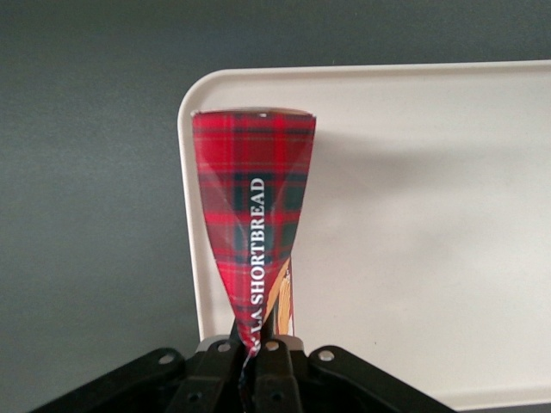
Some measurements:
Estimate how far pixel x=340, y=128 lies from the red cookie box at pixel x=252, y=216 in the physical scene. Report lengths in mm. Format: JSON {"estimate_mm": 137}
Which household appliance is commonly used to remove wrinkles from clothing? A clothes iron.
Camera-to-pixel x=391, y=262 range in mm? Format: JSON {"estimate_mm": 246}
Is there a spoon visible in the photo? No, there is no spoon visible in the photo.
The red cookie box at pixel x=252, y=216 — depth in mm? Format: JSON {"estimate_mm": 109}
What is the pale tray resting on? The pale tray is resting on a dark grey surface.
Seen from the camera, which is farther off, pixel x=226, y=119 or pixel x=340, y=128? Format: JSON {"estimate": "pixel x=340, y=128"}
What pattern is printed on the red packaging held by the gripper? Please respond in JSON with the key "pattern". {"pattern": "tartan plaid"}
